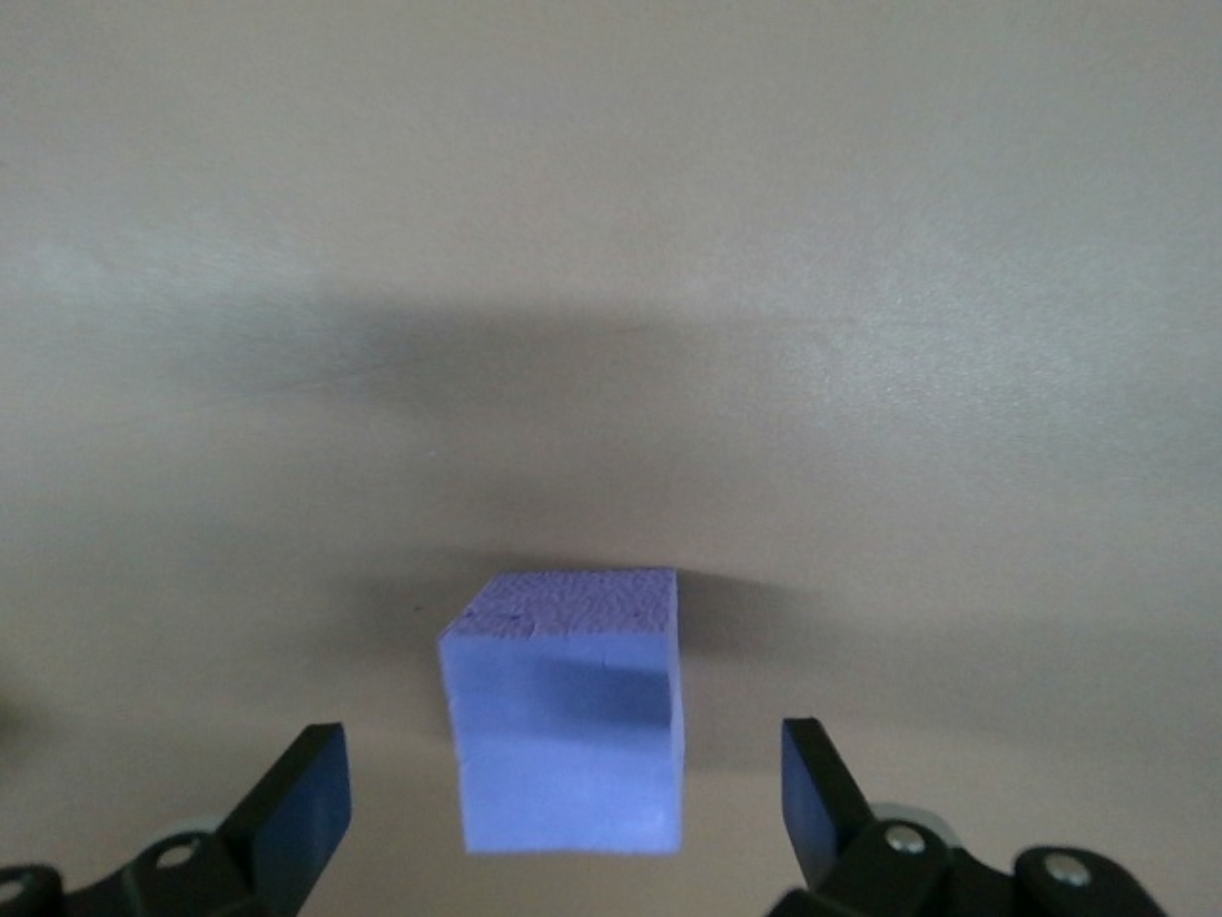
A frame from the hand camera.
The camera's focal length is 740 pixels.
check: width of the purple block at 558,660 < 5.7 inches?
yes

Give the depth of the purple block at 558,660 relative to the camera.
7.5 inches

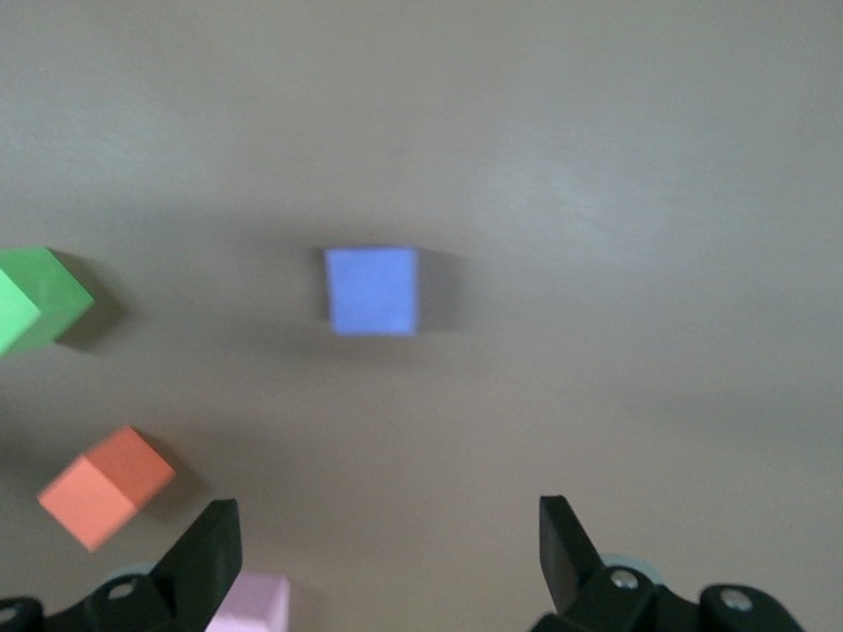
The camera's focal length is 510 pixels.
check: width of the sky-blue block at 373,283 < 4 inches?
yes

Give the depth of the green block at 42,299 relative to the camera.
15.1 inches

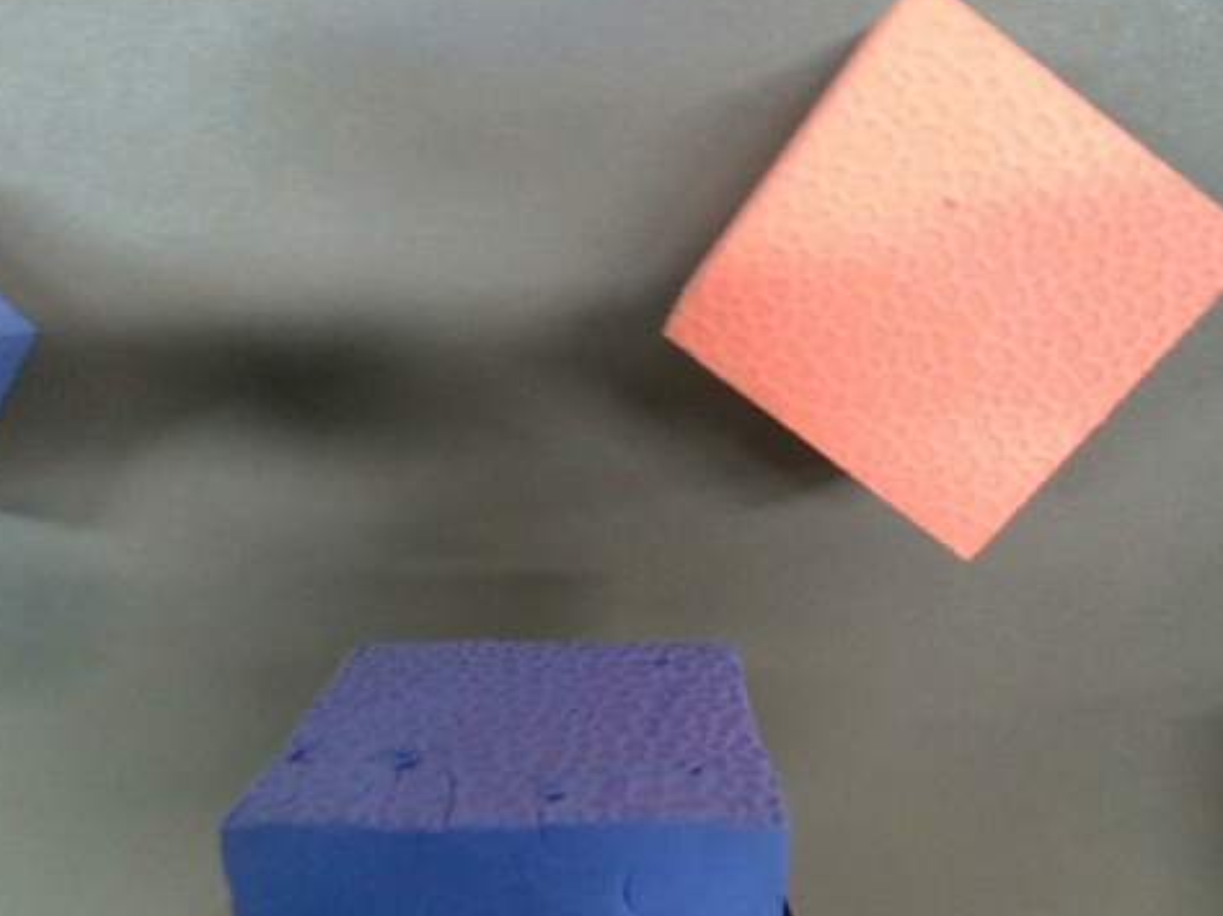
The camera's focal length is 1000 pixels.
Give the depth of the orange block at 960,262 relative to the camera.
5.5 inches

